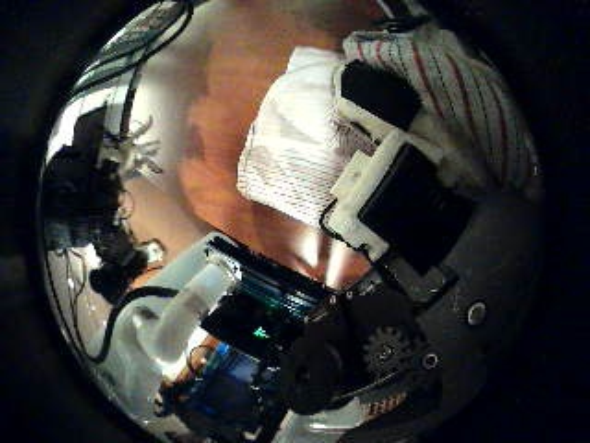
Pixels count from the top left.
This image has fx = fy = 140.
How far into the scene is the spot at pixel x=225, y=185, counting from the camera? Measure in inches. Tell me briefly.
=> Somewhere near 7.8 inches.
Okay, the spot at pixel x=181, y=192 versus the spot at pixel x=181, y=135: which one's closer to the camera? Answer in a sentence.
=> The spot at pixel x=181, y=135 is closer to the camera.
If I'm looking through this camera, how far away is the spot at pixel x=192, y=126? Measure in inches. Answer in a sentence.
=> The depth is 6.7 inches.
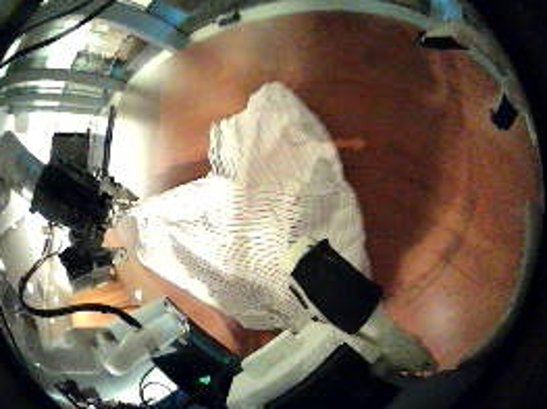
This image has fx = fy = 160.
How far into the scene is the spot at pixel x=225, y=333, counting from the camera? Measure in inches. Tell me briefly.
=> Somewhere near 9.7 inches.
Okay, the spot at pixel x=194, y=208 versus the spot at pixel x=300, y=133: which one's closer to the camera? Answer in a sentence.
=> The spot at pixel x=300, y=133 is closer to the camera.
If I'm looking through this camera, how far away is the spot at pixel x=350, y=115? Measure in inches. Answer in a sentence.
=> The depth is 5.2 inches.
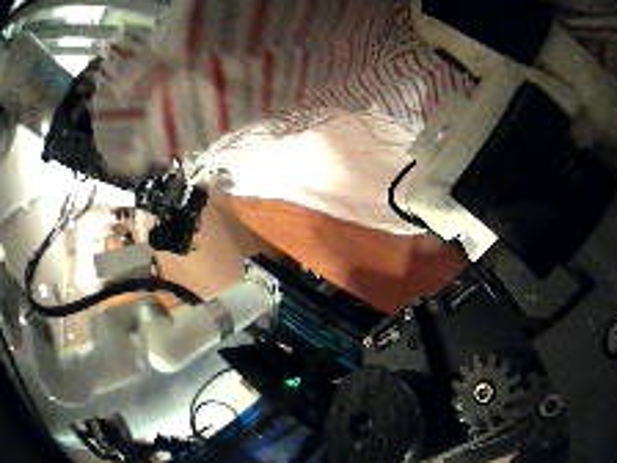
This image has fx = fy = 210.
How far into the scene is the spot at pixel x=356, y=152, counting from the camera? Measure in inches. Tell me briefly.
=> Somewhere near 9.1 inches.
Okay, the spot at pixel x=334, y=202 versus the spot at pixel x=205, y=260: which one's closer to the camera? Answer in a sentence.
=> The spot at pixel x=334, y=202 is closer to the camera.
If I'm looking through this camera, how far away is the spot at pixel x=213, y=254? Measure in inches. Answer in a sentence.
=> The depth is 94.4 inches.
